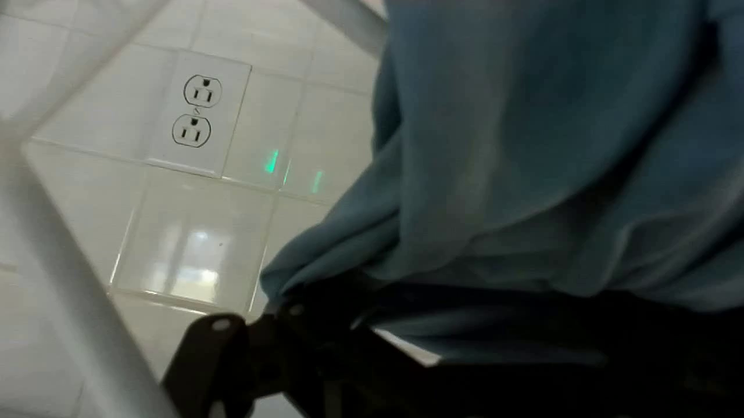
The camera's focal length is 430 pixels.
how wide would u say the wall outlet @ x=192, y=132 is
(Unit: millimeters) That'd be about 66 millimeters.
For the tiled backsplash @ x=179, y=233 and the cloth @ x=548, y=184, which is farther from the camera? The tiled backsplash is the farther one.
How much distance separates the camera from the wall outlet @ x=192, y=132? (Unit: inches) It's 15.2 inches away.
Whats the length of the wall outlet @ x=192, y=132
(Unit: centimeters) I'd say 11.0 centimeters.
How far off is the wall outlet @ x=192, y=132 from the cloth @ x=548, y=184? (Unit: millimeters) Straight line: 367 millimeters.
